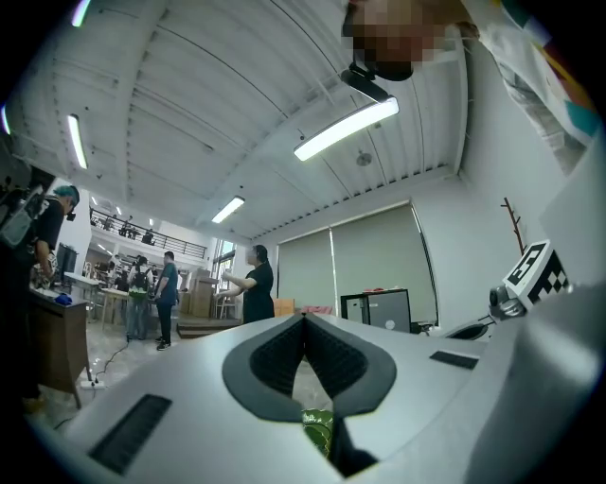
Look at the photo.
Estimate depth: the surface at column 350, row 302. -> 1356 millimeters
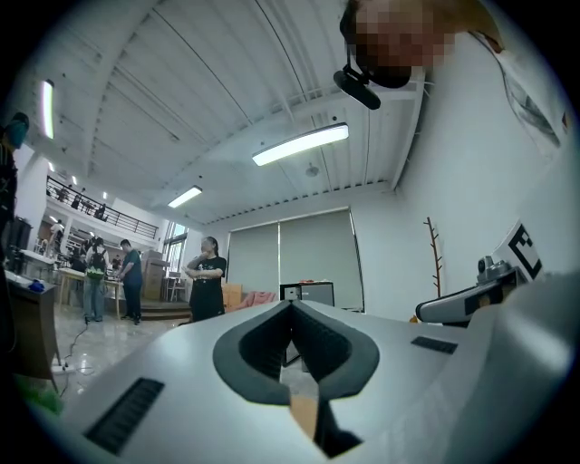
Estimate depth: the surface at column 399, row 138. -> 1493 millimeters
